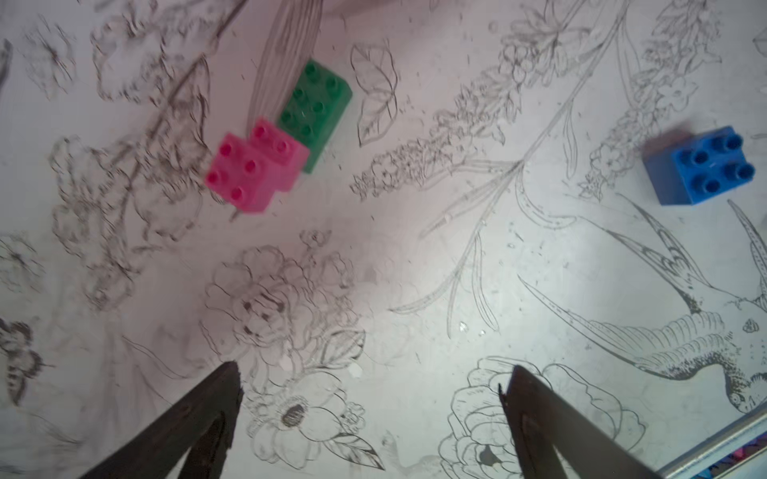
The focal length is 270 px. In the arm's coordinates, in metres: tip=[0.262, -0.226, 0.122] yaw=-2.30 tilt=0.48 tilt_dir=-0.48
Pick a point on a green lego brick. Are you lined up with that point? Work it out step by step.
Green lego brick: at (320, 97)
Going straight down, the gripper lands at: (390, 304)
Offset right in the picture ≈ -0.044 m
Offset up in the picture ≈ 0.136 m
Picture right, in the arm's axes = (cos(yaw), sin(yaw)) = (cos(-2.30), sin(-2.30)) = (-0.666, -0.746)
Picture up, in the arm's axes = (-sin(yaw), cos(yaw)) = (0.746, -0.666)
Move = offset right × picture right + offset up × picture up = -0.044 × (-0.666, -0.746) + 0.136 × (0.746, -0.666) = (0.131, -0.058) m
Target = tip + move = (0.262, -0.226) + (0.131, -0.058) = (0.393, -0.284) m
Distance to move = √(0.131² + (-0.058)²) = 0.143 m
Lined up (within 0.02 m)? 0.143 ≥ 0.02, so no
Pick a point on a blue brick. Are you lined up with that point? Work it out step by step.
Blue brick: at (680, 167)
Going straight down, the gripper lands at: (390, 304)
Offset right in the picture ≈ 0.170 m
Offset up in the picture ≈ 0.086 m
Picture right, in the arm's axes = (cos(yaw), sin(yaw)) = (cos(-2.30), sin(-2.30)) = (-0.666, -0.746)
Picture up, in the arm's axes = (-sin(yaw), cos(yaw)) = (0.746, -0.666)
Move = offset right × picture right + offset up × picture up = 0.170 × (-0.666, -0.746) + 0.086 × (0.746, -0.666) = (-0.049, -0.184) m
Target = tip + move = (0.262, -0.226) + (-0.049, -0.184) = (0.213, -0.410) m
Distance to move = √((-0.049)² + (-0.184)²) = 0.190 m
Lined up (within 0.02 m)? 0.190 ≥ 0.02, so no
